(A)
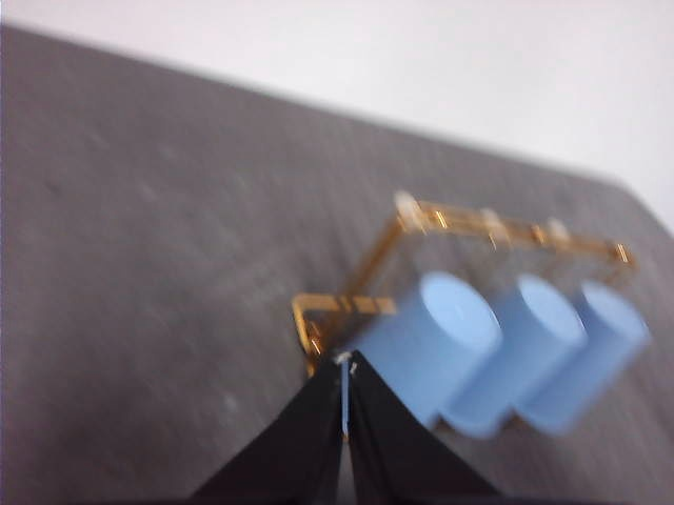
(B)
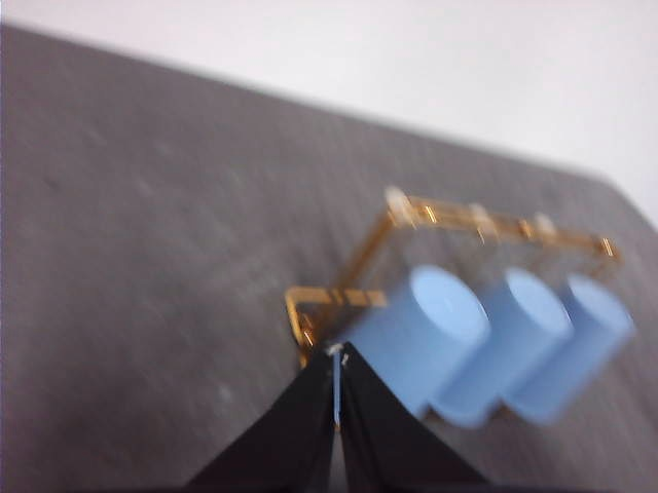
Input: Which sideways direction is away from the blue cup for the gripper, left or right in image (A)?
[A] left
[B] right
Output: A
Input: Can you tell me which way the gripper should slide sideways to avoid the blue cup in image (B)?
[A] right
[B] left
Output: B
